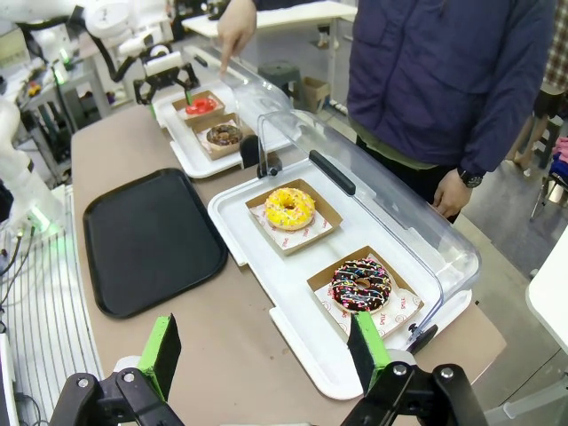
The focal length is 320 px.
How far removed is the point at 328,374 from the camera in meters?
0.42

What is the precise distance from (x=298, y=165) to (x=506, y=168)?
2.03 m

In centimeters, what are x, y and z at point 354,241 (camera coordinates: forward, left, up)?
(57.4, -12.7, -4.1)

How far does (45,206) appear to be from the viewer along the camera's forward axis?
0.79m

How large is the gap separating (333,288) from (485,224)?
1.58m

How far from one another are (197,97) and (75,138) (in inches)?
17.66

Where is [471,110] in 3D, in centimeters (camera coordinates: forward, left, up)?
(51.5, -35.5, 20.7)

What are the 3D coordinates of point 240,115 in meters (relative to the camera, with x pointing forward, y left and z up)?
(0.635, 0.092, 0.213)

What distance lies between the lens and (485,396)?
1003 millimetres

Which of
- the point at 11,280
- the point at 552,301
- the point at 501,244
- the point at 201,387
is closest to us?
the point at 201,387

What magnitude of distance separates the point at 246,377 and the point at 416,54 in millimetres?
620

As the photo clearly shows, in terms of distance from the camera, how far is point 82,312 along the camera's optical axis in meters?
0.62

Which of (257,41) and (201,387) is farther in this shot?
(257,41)

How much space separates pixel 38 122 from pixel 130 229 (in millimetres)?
1704

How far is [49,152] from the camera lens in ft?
5.57

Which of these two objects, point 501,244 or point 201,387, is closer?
point 201,387

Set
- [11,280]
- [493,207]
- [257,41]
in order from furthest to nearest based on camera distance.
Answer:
[257,41] → [493,207] → [11,280]

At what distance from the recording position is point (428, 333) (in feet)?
1.28

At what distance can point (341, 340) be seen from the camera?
454 mm

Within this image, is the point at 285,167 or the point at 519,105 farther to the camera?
the point at 285,167

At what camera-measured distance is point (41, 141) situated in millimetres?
1617

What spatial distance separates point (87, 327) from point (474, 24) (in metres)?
0.97

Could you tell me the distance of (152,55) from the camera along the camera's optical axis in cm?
56.5
